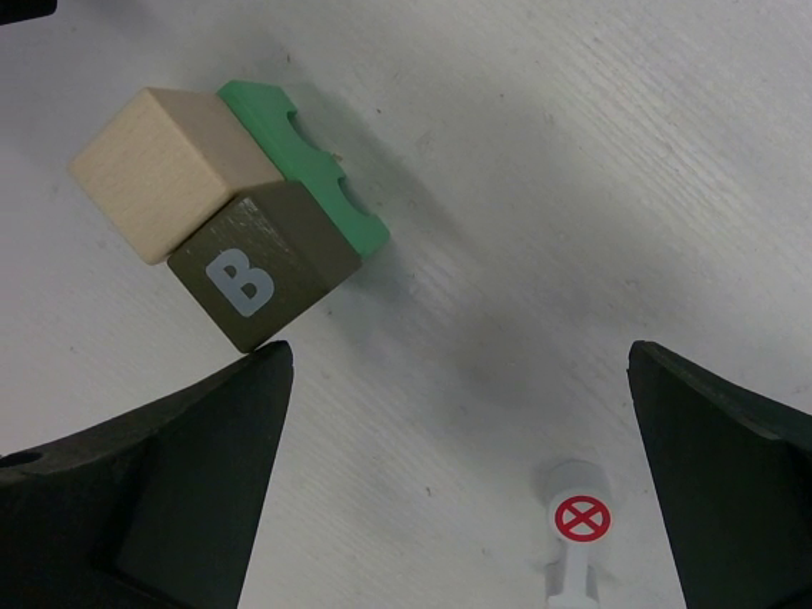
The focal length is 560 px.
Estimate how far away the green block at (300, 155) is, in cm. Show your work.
Physical size ≈ 5.9 cm
Opposite edges: (242, 82), (376, 251)
Apparent size = √((376 - 242)² + (251 - 82)²) = 216 px
Depth = focal length × physical size / apparent size = 560 × 5.9 / 216 = 15.3 cm
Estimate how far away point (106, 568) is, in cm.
7.1
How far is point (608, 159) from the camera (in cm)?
16.9
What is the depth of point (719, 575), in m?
0.097
